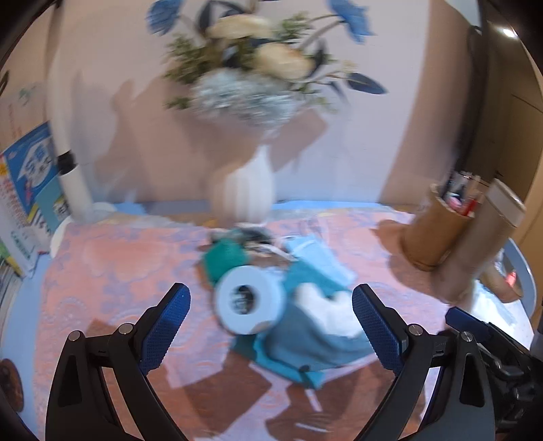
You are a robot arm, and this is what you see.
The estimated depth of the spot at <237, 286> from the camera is 197 millimeters.
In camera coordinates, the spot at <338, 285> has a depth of 224 millimeters.
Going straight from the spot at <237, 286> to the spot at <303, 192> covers 256 millimeters.
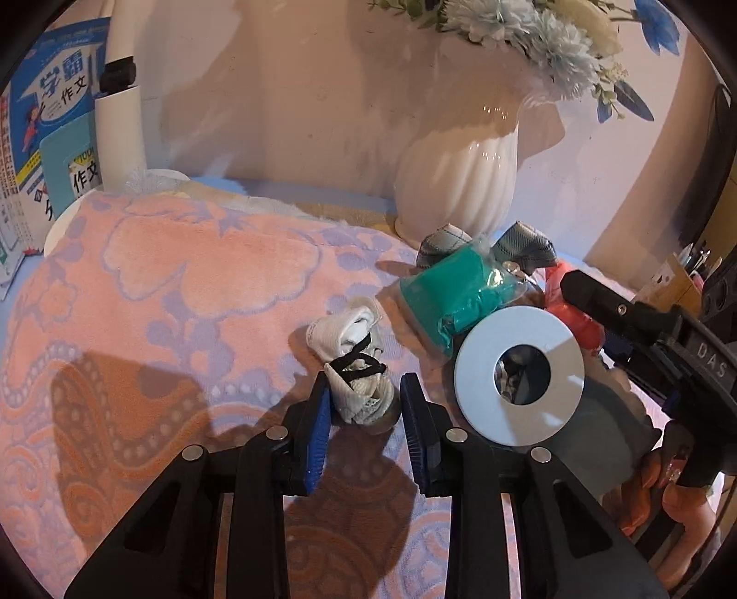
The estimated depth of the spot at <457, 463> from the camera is 69 millimeters.
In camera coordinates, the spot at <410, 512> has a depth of 94 millimeters.
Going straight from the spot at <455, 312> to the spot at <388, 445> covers 70 millimeters.
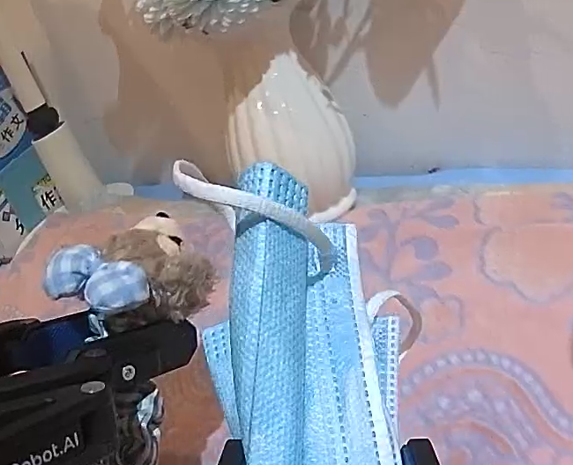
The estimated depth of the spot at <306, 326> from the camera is 137 millimeters.
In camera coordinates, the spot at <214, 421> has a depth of 272 millimeters.
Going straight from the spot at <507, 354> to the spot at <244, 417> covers 173 millimeters.
